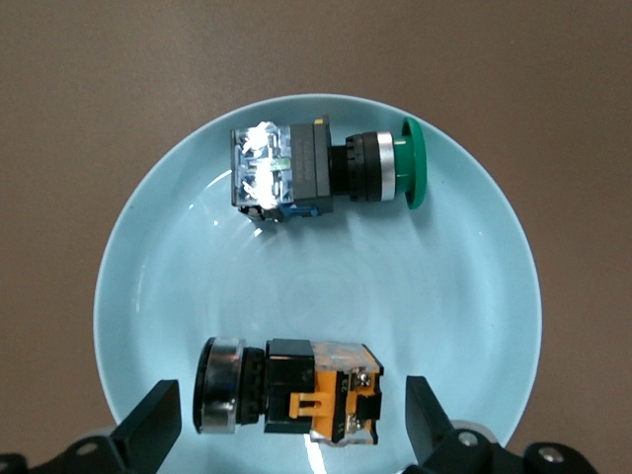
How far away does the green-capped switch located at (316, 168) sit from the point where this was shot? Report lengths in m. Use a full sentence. The camera is separated from the green-capped switch located at (316, 168) by 0.154 m.
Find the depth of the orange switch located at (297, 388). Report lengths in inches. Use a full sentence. Looking through the camera, the orange switch located at (297, 388) is about 5.4 in away.
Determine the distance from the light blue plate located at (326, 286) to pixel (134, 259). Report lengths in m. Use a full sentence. A straight line from the light blue plate located at (326, 286) to pixel (134, 259) would be 0.087 m long.
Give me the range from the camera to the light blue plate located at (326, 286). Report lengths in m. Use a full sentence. In camera coordinates, the light blue plate located at (326, 286) has a depth of 0.174 m.
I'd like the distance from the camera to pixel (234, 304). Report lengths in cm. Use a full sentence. Pixel (234, 304) is at a depth of 17.4 cm.
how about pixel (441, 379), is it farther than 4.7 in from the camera Yes
